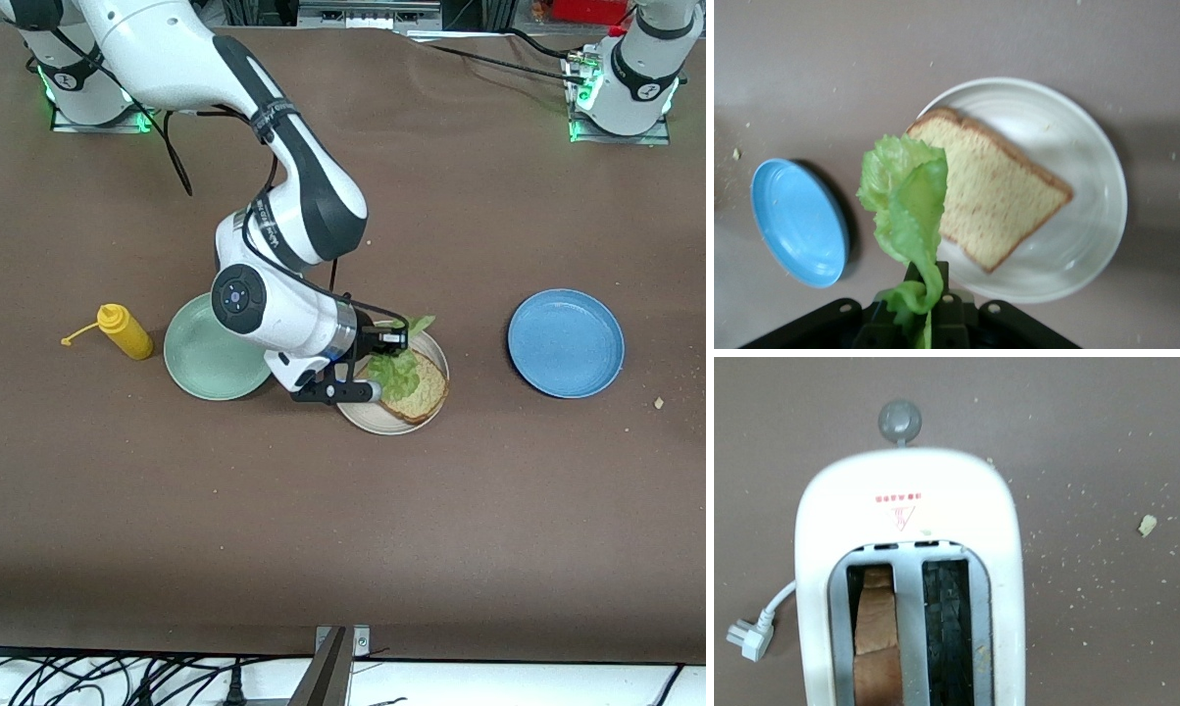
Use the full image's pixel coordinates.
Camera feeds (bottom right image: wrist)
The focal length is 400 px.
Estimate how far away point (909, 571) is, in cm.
22.1
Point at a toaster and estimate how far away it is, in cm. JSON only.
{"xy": [909, 492], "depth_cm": 21.0}
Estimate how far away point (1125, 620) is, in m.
0.38
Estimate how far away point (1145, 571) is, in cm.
37.4
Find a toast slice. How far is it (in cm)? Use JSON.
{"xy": [876, 687], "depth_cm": 15.4}
